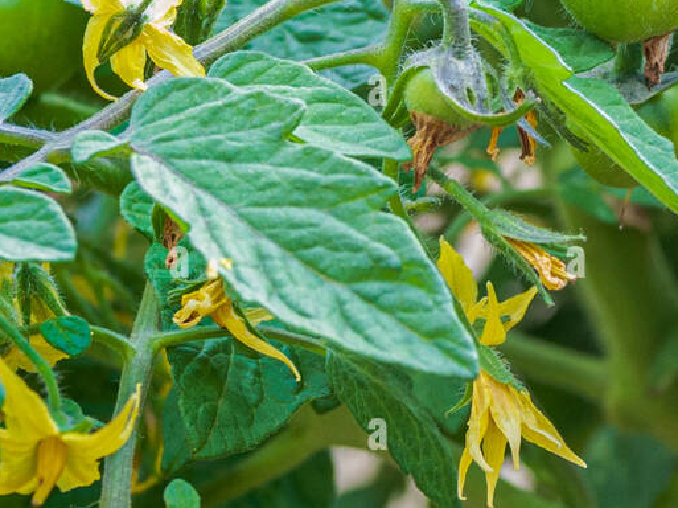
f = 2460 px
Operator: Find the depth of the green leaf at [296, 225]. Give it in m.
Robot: 0.397 metres
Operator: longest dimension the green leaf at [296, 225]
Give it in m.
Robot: 0.069 metres
